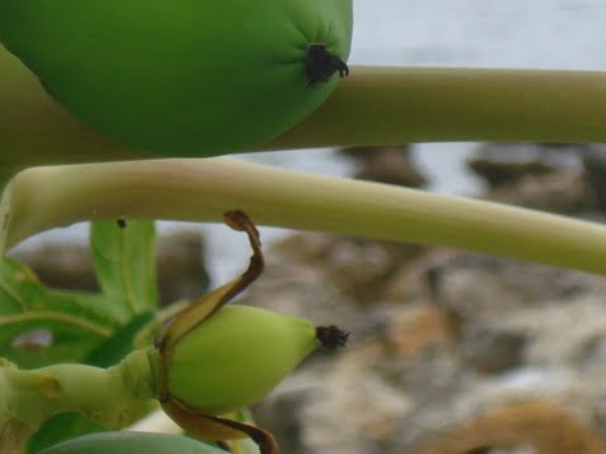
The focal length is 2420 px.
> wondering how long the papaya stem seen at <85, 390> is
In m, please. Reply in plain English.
Somewhere around 0.054 m.
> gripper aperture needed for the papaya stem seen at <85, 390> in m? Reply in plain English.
It's about 0.019 m across.
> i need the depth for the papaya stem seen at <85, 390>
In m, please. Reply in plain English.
It's about 0.847 m away.
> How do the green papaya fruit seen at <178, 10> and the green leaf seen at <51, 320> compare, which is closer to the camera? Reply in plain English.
That would be the green papaya fruit.
